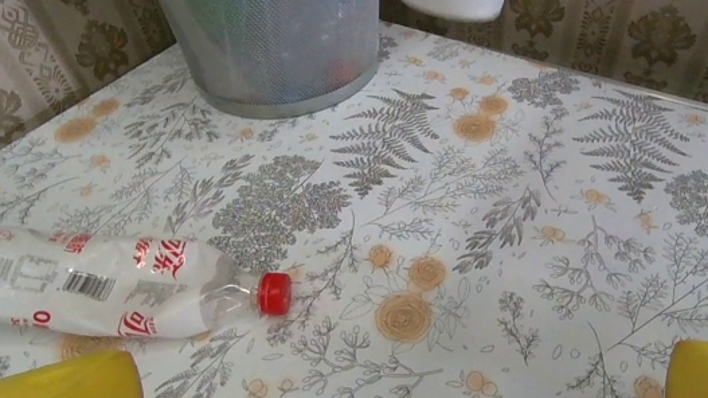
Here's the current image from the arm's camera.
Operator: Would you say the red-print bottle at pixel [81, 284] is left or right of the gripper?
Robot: Going by the photo, left.
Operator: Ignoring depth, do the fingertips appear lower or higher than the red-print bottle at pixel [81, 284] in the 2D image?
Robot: The fingertips are lower in the 2D image.
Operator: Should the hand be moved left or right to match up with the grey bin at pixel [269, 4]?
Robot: Confirmed: left.
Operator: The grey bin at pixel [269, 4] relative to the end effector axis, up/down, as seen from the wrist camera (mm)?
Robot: 13 millimeters up in the tool frame.
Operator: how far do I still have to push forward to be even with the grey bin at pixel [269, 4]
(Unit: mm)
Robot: 395 millimeters in the pointing direction.
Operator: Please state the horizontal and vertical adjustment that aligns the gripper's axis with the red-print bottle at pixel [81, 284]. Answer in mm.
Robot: Go 219 millimeters left and 153 millimeters down.
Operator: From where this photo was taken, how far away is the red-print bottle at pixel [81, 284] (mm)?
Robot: 365 millimeters, roughly.
